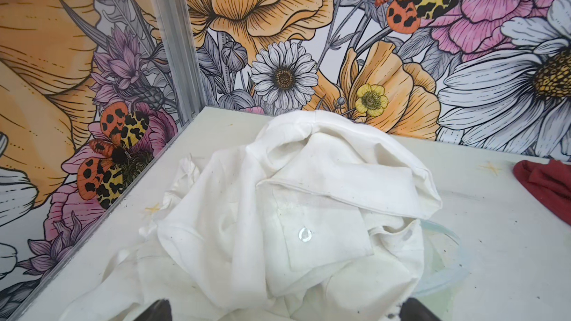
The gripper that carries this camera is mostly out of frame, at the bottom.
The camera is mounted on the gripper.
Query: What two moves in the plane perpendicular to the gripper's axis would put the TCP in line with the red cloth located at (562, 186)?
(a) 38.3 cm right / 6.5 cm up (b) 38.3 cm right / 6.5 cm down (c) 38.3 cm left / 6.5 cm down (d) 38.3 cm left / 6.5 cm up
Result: b
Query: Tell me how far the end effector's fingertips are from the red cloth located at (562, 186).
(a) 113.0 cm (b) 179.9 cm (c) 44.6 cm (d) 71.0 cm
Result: c
